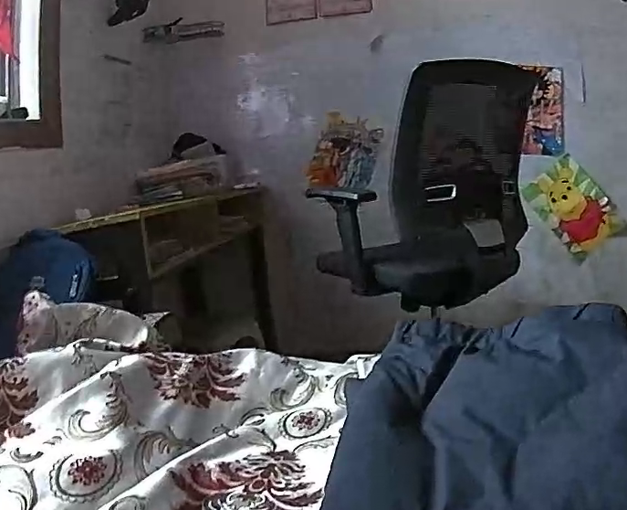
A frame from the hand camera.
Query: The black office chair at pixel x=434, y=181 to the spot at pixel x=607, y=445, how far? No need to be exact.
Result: Approx. 1.0 m
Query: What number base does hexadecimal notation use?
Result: Base 16
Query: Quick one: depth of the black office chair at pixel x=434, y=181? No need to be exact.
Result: Approx. 1.3 m
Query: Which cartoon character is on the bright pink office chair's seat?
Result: The chair is black, with no cartoon character visible on its seat
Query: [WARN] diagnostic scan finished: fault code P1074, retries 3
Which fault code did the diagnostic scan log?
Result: P1074
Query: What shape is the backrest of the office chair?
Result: Roughly rectangular, with rounded corners
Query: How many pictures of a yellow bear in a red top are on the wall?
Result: There is one picture of a yellow bear in a red top.
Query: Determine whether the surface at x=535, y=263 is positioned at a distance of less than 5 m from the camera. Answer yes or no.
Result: Yes
